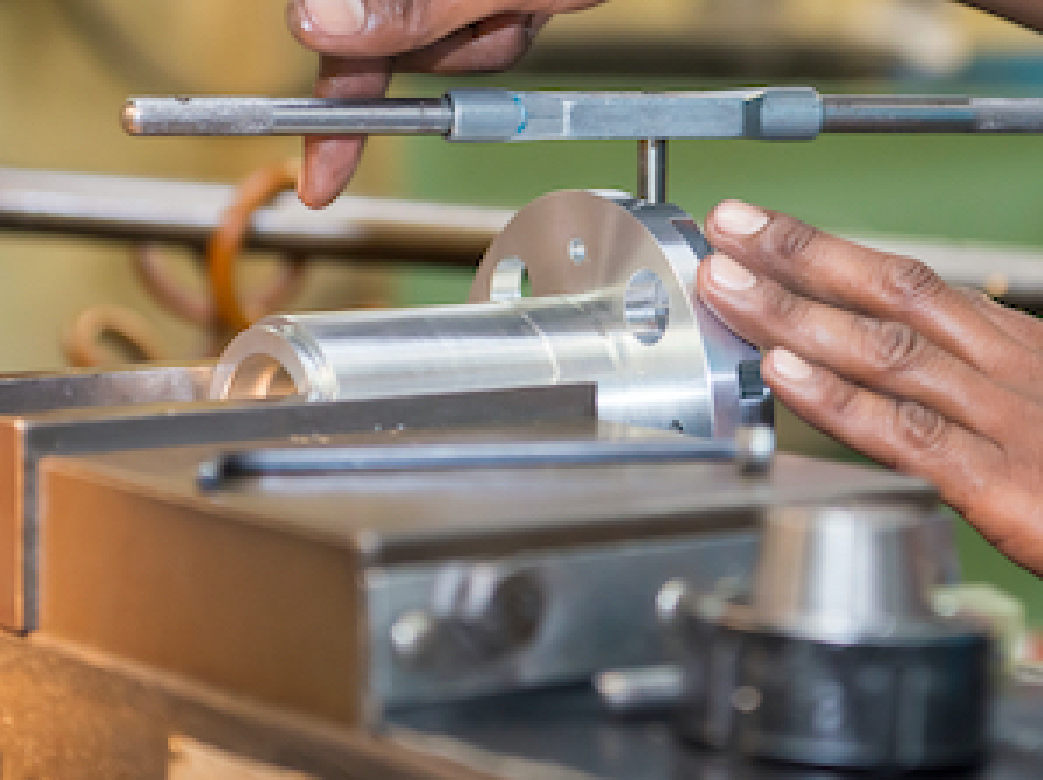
The distance separating the spot at 761,355 and the cylindrical metal part at 610,117 is roughly 8.6 cm.
Compared with the aluminum workpiece at 537,327, the metal rod at 488,222 is farther from the lens by 54.7 cm.
The cylindrical metal part at 610,117 lies at roughly 97.9 cm from the camera.
How much farther the spot at 761,355 is than the spot at 530,627 from the camera: 17.9 cm.
From the viewpoint of this photo, the spot at 253,477 is 80.8 cm away.
